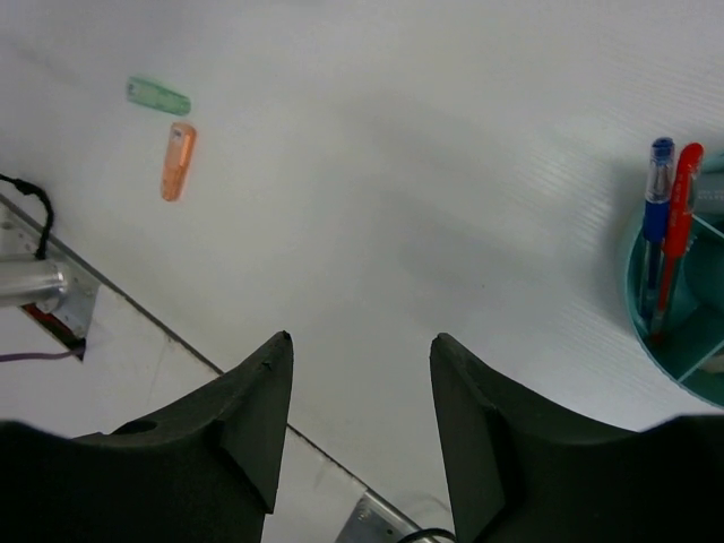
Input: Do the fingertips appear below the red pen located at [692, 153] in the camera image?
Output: Yes.
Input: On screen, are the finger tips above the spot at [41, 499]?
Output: Yes.
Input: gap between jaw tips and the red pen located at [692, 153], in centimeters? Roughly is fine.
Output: 18 centimeters.
